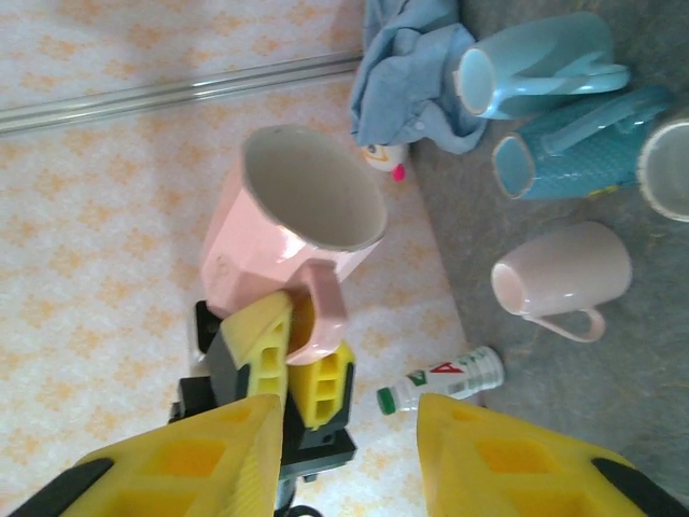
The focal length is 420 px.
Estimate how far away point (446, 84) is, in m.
0.571
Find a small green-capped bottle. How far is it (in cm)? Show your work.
Pixel: (441, 379)
Edges: (379, 407), (501, 362)
Span in pixels = √((501 - 379)² + (407 - 362)²) = 130 px
Physical span ≈ 20.4 cm
Distance = focal length · physical span / span in pixels = 420 · 20.4 / 130 = 65.9 cm
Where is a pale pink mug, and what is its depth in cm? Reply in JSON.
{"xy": [560, 282], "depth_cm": 37.1}
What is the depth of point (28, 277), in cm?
71.0
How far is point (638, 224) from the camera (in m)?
0.361
